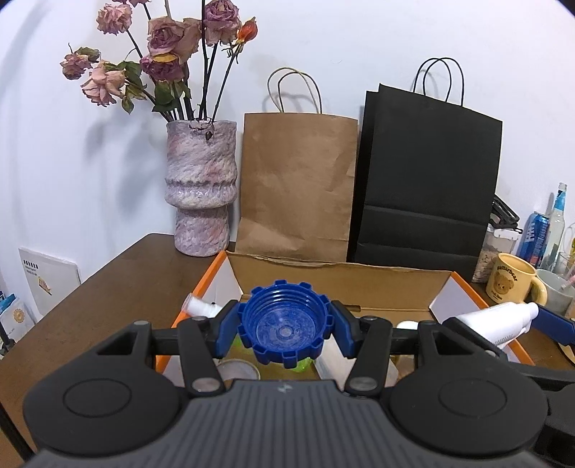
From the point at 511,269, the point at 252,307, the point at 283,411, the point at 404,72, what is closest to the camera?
the point at 283,411

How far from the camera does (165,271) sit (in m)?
0.42

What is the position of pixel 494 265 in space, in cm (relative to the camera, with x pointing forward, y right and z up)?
(40.9, 41.1, -4.9)

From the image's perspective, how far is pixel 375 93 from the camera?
1.342 ft

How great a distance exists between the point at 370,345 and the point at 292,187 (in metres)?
0.40

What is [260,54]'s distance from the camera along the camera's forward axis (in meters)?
0.44

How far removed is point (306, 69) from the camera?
442 mm

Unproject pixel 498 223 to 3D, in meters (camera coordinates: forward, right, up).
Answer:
(0.404, 0.419, 0.034)

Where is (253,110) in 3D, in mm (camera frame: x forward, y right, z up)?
(481, -64, 254)

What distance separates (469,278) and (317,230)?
1.058 ft

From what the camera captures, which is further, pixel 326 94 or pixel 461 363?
pixel 326 94

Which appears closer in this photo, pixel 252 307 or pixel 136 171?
pixel 252 307

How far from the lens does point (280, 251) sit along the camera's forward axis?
19.19 inches

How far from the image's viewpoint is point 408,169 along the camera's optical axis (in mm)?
391

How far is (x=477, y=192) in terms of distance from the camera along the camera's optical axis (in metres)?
0.38

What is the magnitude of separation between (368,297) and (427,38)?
0.53m

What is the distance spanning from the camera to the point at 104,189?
56.9 cm

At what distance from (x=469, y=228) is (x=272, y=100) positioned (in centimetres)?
44.3

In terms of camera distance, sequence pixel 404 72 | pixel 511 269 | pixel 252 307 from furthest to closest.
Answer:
pixel 404 72
pixel 511 269
pixel 252 307

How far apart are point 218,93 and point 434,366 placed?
1.818 feet

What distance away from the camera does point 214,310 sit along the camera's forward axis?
21.9cm

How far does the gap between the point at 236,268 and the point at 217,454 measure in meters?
0.32

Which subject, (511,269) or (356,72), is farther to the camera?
(356,72)
